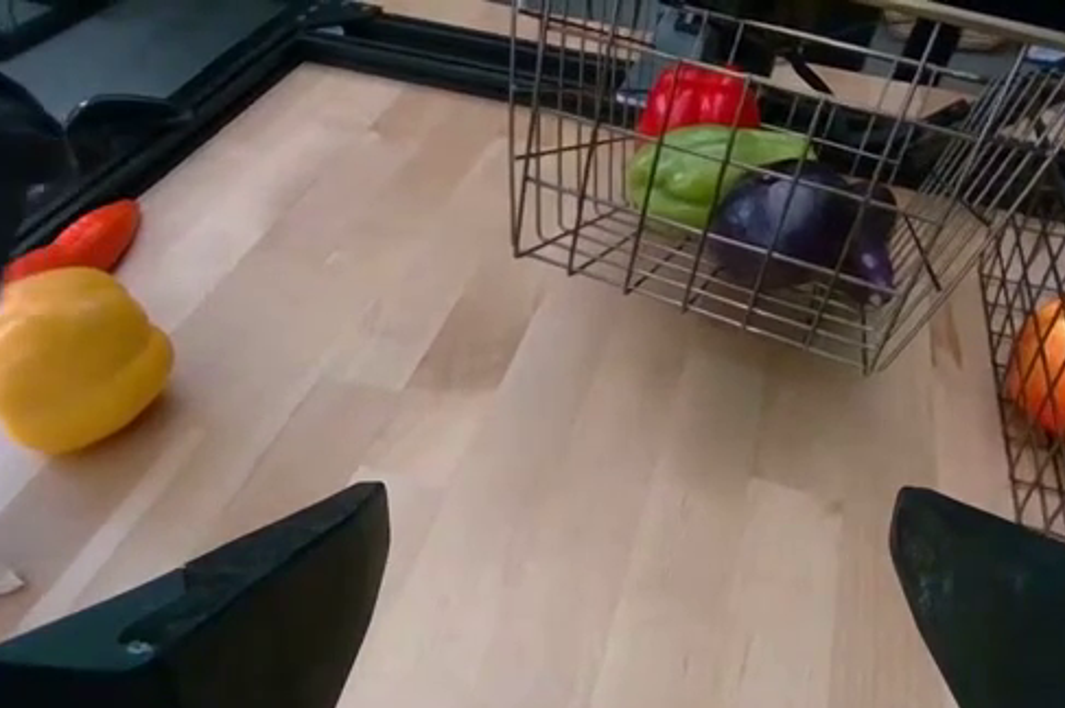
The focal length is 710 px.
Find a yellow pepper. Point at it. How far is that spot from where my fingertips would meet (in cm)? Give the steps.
Where the fingertips would meet: at (640, 524), depth ~ 11.0 cm
Yellow pepper: at (66, 357), depth ~ 31.3 cm
Ahead = object depth - fingertip depth = 31.3 - 11.0 = 20.3 cm
Right of the fingertips ~ -23.7 cm
Down from the fingertips ~ -3.8 cm
Straight-line distance = sqrt(ahead**2 + right**2 + down**2) = sqrt(20.3**2 + (-23.7)**2 + (-3.8)**2) = 31.4 cm
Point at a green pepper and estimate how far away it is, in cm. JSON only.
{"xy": [687, 186], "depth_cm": 36.9}
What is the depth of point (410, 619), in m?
0.294
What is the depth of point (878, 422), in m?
0.380
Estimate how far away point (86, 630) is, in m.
0.063
